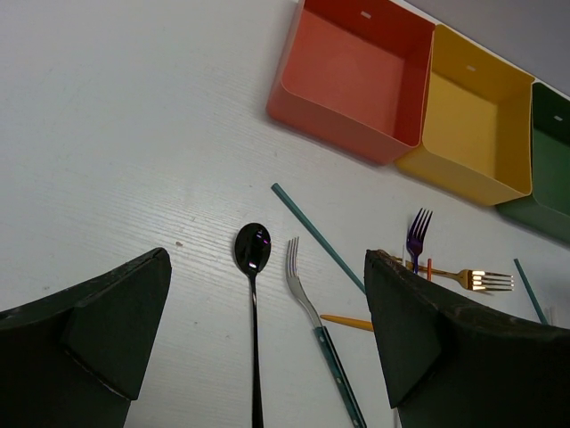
Looking at this frame, how far are the fingertips from the orange chopstick located at [361, 325]? Use a full sentence.
The orange chopstick located at [361, 325] is located 28.5 cm from the end effector's fingertips.
Measure the sideways offset of the purple fork located at [416, 234] from the jaws. Use a full sentence.
The off-center distance of the purple fork located at [416, 234] from the gripper centerline is 18.3 cm right.
left or right for the gold fork located at [472, 280]
Use a full sentence.
To center on the gold fork located at [472, 280], the arm must translate right.
If the hand keeps moving straight where it points, how far until the fingertips are level with the purple fork located at [416, 234]? Use a full sentence.
The fingertips would draw even with the purple fork located at [416, 234] after a forward move of 18.9 cm.
How far should the end effector advance along its axis to be level with the gold fork located at [472, 280]? Use a full sentence.
Measured along the approach axis, the fingertips are short of the gold fork located at [472, 280] by 14.7 cm.
